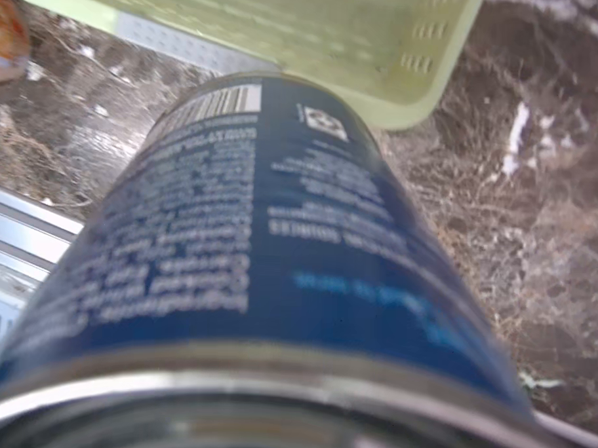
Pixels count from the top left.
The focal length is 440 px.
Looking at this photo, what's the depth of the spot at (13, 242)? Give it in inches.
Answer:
12.7 inches
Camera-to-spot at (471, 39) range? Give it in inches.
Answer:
10.2 inches
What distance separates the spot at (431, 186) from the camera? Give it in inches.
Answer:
11.4 inches
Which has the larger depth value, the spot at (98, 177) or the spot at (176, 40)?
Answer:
the spot at (98, 177)
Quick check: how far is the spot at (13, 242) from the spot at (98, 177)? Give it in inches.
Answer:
3.7 inches
